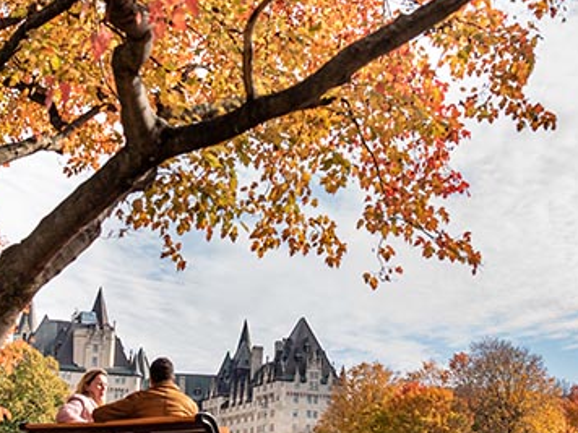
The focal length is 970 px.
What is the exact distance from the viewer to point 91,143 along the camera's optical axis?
12.1 metres

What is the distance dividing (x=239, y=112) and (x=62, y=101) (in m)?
5.63

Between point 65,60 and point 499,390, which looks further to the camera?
point 499,390

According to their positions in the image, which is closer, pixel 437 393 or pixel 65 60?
pixel 65 60

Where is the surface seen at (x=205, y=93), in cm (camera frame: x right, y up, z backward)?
(-86, 126, -989)

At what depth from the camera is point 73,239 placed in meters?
4.59

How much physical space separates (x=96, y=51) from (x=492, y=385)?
1716 inches

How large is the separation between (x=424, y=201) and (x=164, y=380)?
116 inches

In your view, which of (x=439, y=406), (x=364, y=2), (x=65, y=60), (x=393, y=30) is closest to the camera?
(x=393, y=30)

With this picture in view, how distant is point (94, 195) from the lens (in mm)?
4314

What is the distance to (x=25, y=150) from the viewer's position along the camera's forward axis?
877cm

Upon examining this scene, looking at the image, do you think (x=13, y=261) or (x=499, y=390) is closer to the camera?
(x=13, y=261)

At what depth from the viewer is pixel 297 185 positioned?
382 inches

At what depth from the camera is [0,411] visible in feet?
94.1

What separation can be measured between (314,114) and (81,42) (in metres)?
2.36

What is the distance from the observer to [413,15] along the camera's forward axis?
437 cm

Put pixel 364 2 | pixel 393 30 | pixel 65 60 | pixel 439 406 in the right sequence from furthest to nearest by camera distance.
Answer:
pixel 439 406
pixel 364 2
pixel 65 60
pixel 393 30

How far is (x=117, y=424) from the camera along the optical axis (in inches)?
309

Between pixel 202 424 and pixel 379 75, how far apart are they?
3503mm

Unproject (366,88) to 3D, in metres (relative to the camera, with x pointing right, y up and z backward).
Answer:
(0.68, 1.15, -8.85)

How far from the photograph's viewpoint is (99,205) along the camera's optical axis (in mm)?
4307

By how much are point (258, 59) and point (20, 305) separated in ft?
17.7

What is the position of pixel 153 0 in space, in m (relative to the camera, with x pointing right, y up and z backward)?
(-0.67, 1.06, -4.74)
